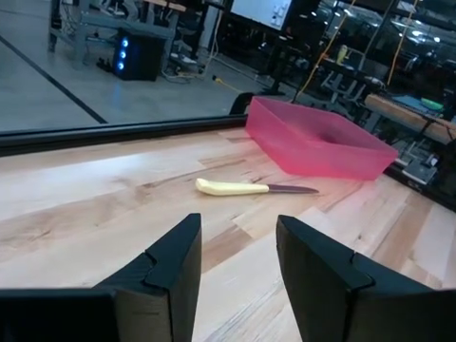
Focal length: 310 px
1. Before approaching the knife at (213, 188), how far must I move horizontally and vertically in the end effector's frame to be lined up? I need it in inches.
left: 0.3, then down: 3.5
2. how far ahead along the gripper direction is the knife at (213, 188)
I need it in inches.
9.9
